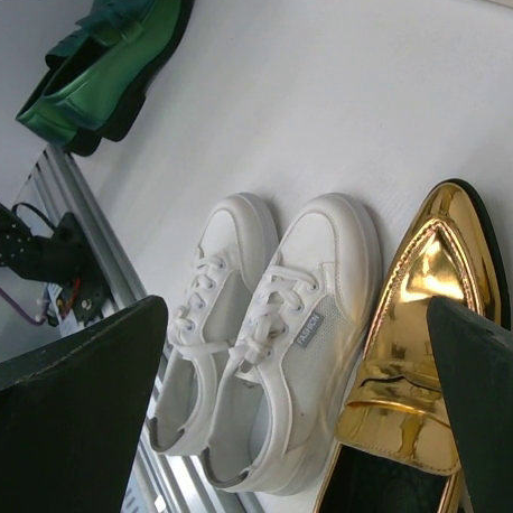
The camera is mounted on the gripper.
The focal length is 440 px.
- the chunky white sneaker at pixel x=292, y=356 sideways distance from gripper: Left: 6mm
- TCP approach offset of the chunky white sneaker at pixel x=292, y=356: 63mm
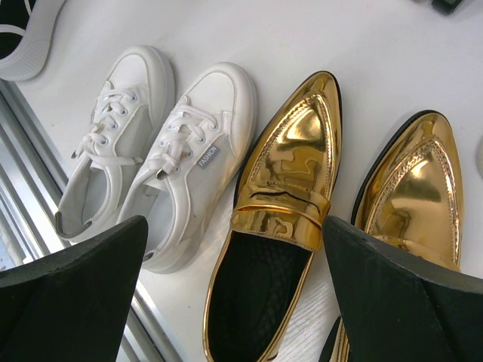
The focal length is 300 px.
- the chunky white sneaker at pixel x=134, y=102 sideways distance from gripper: Left: 109mm
- TCP approach offset of the sole at pixel x=26, y=62: 297mm
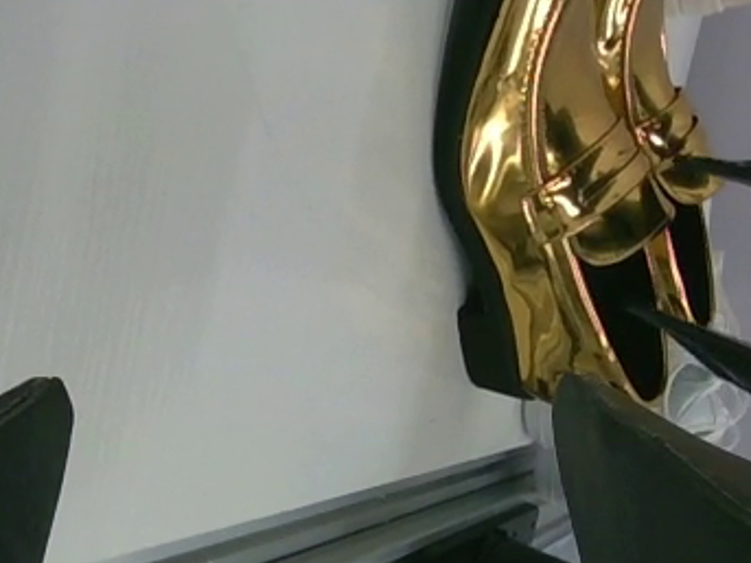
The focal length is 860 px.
- the sole at pixel x=482, y=318 sideways distance from gripper: Right: 97mm
- TCP approach offset of the sole at pixel x=482, y=318: 213mm
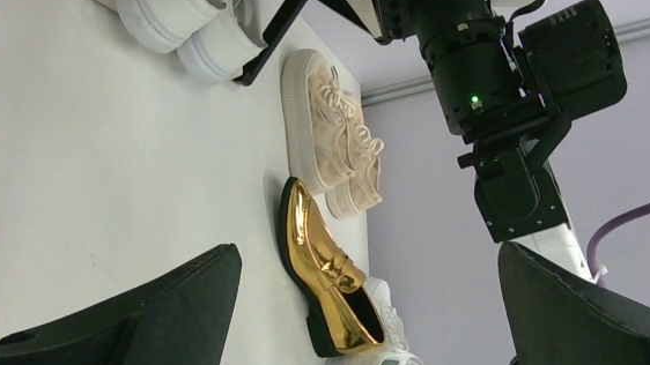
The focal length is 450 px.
- the sole at pixel x=135, y=13 sideways distance from gripper: Left: 211mm
- TCP approach offset of the sole at pixel x=135, y=13: 304mm
